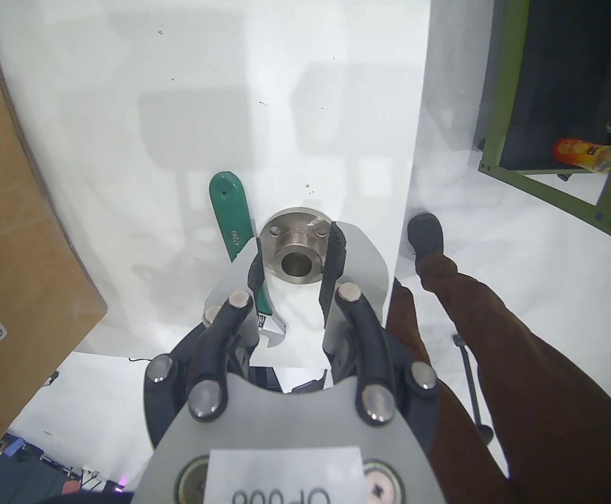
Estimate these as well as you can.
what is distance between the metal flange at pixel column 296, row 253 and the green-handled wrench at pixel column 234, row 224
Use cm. 4.5 cm
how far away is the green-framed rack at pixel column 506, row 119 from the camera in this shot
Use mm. 489 mm
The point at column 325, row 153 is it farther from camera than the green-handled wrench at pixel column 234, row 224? no
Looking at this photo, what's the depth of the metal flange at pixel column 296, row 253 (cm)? 13.7 cm
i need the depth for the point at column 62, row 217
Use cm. 17.0 cm
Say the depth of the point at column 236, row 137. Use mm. 126 mm
